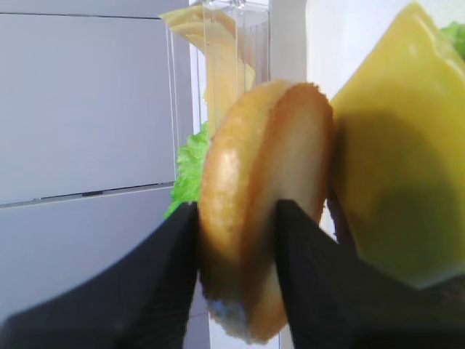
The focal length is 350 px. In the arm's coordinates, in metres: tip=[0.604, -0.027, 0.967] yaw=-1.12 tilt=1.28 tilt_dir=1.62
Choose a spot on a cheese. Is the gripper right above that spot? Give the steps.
Cheese: at (396, 197)
Where the gripper would land: (375, 229)
Offset right in the picture ≈ 0.012 m
Offset up in the picture ≈ 0.014 m
Picture right, in the arm's axes = (cos(yaw), sin(yaw)) = (cos(-1.12), sin(-1.12)) = (0.436, -0.900)
Picture up, in the arm's axes = (-sin(yaw), cos(yaw)) = (0.900, 0.436)
Move = offset right × picture right + offset up × picture up = 0.012 × (0.436, -0.900) + 0.014 × (0.900, 0.436) = (0.018, -0.005) m
Goal = tip + move = (0.604, -0.027) + (0.018, -0.005) = (0.622, -0.032) m
Distance to move = √(0.018² + (-0.005)²) = 0.019 m
Lined up (within 0.02 m)? 0.019 < 0.02, so yes
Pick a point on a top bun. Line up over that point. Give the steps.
Top bun: at (261, 211)
Where the gripper would land: (375, 229)
Offset right in the picture ≈ 0.016 m, after correcting for the viewing angle (in raw pixels, the point is left of the landing spot)
Offset up in the picture ≈ 0.012 m
Picture right, in the arm's axes = (cos(yaw), sin(yaw)) = (cos(-1.12), sin(-1.12)) = (0.436, -0.900)
Picture up, in the arm's axes = (-sin(yaw), cos(yaw)) = (0.900, 0.436)
Move = offset right × picture right + offset up × picture up = 0.016 × (0.436, -0.900) + 0.012 × (0.900, 0.436) = (0.018, -0.009) m
Goal = tip + move = (0.604, -0.027) + (0.018, -0.009) = (0.622, -0.036) m
Distance to move = √(0.018² + (-0.009)²) = 0.02012 m
Lined up already (within 0.02 m)? 0.02012 ≥ 0.02, so no
